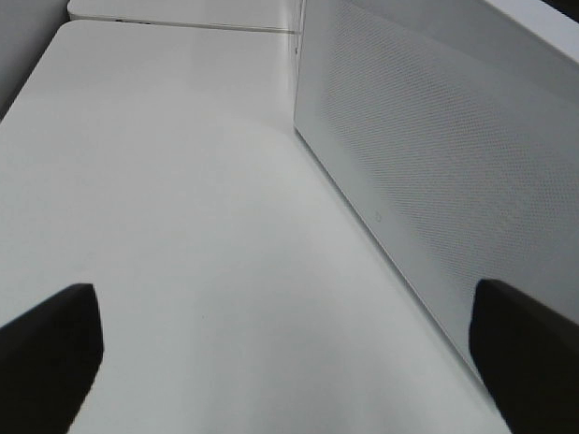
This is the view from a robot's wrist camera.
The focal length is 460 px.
The perforated white wall near (441, 179) is at a depth of 31.4 cm.
Of the surface at (89, 296) and the surface at (315, 13), the one nearer the lens is the surface at (89, 296).
Seen from the camera, of the surface at (273, 124) and the surface at (139, 412) the further one is the surface at (273, 124).
The surface at (364, 241) lies at roughly 42.9 cm from the camera.
The segment joining the perforated white wall near (441, 179) and the surface at (307, 30) has a length of 20.3 cm.
Looking through the camera, the surface at (264, 256) is about 41.5 cm away.
The real-world distance between the surface at (139, 412) and the surface at (315, 13) is approximately 34.6 cm.
The camera is separated from the surface at (307, 30) by 42.3 cm.
